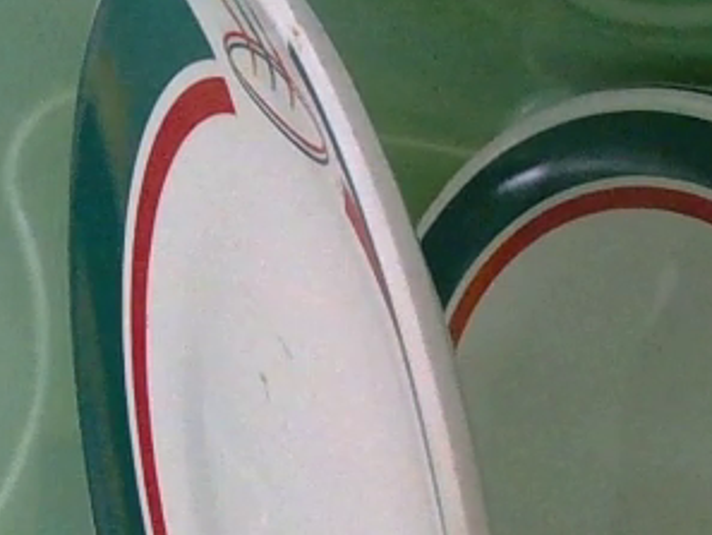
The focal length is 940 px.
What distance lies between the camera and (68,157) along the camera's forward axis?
247 millimetres

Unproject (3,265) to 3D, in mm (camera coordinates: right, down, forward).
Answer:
(-85, 0, 244)

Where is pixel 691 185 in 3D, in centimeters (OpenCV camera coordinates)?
(7.7, -1.9, 20.9)

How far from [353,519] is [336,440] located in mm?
13

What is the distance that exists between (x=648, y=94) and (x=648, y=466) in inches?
3.52

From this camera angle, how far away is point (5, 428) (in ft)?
0.822

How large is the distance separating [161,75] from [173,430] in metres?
0.080

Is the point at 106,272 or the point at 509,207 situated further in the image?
the point at 509,207

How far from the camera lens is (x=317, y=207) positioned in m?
0.132

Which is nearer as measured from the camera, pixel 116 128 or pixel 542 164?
pixel 116 128

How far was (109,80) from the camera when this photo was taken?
0.179 metres

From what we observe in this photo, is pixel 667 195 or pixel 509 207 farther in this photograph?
pixel 509 207

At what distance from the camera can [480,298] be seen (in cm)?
26.9

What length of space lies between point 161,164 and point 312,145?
0.061m

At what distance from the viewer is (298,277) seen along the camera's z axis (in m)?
0.146

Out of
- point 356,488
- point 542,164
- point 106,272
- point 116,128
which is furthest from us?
point 542,164

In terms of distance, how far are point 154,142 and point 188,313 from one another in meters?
0.033

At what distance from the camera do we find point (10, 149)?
24.0 centimetres

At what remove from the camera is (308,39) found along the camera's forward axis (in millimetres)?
91

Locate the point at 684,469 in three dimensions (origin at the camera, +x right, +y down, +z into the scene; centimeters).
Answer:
(7.8, 4.8, 21.3)

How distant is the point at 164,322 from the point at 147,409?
25 millimetres

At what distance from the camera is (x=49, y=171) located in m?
0.245

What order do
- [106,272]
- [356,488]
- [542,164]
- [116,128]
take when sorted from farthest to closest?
[542,164] > [106,272] > [116,128] > [356,488]
